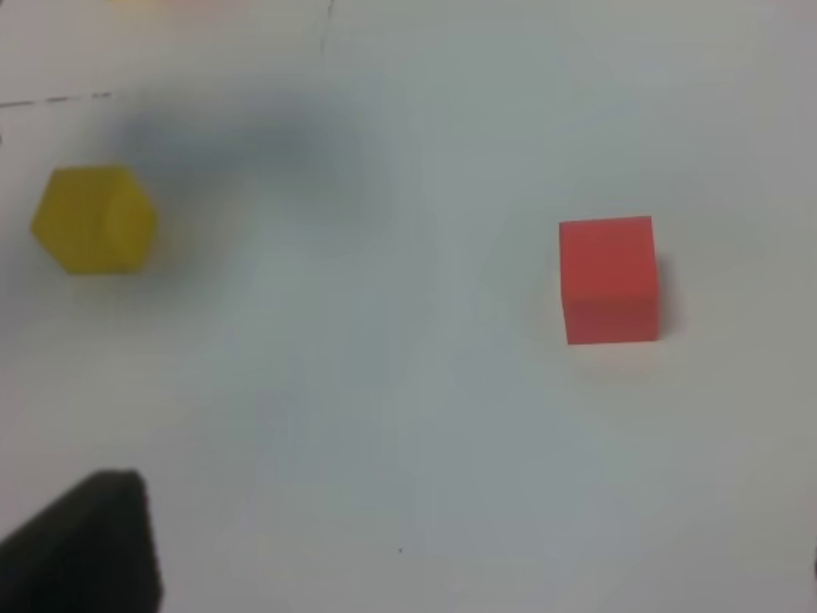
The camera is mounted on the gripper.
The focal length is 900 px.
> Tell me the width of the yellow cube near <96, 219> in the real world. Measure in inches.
2.1 in.
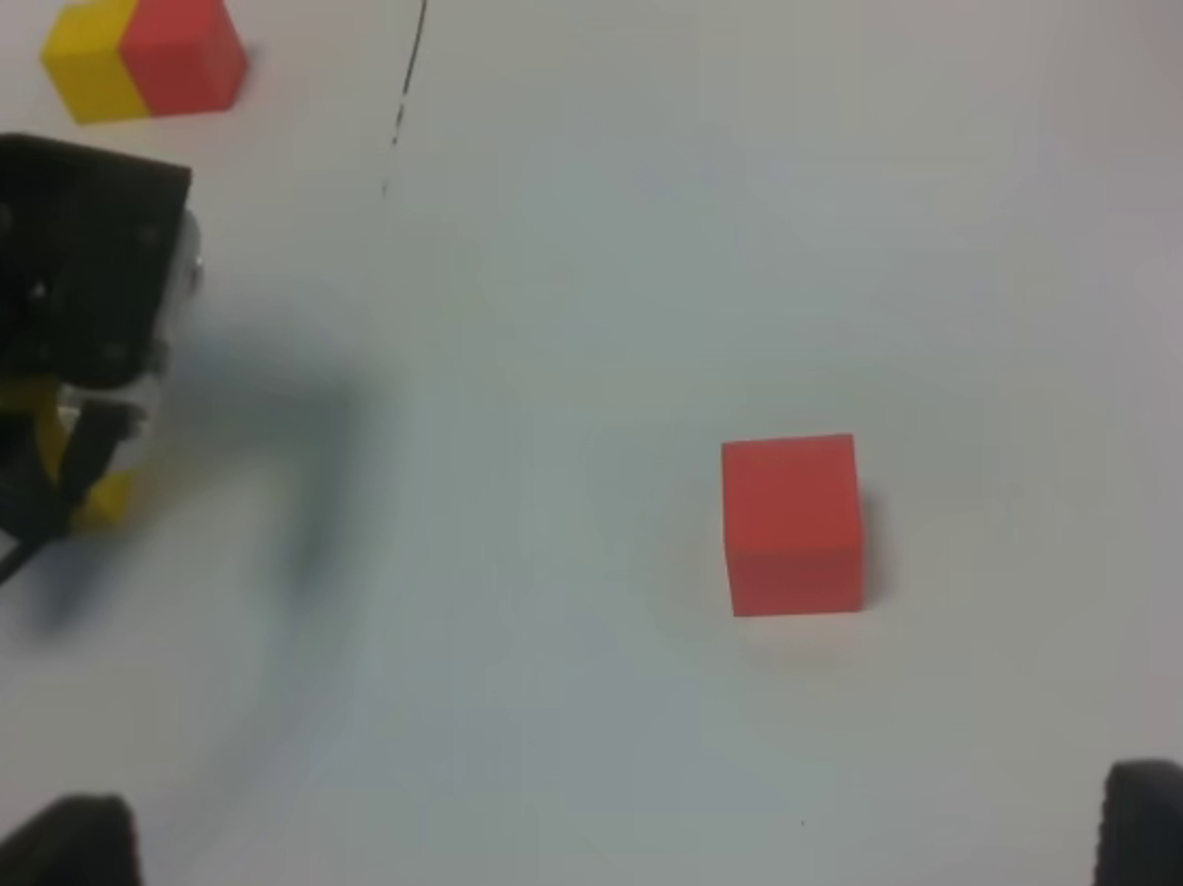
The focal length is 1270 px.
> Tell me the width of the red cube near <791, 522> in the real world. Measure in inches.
1.4 in.
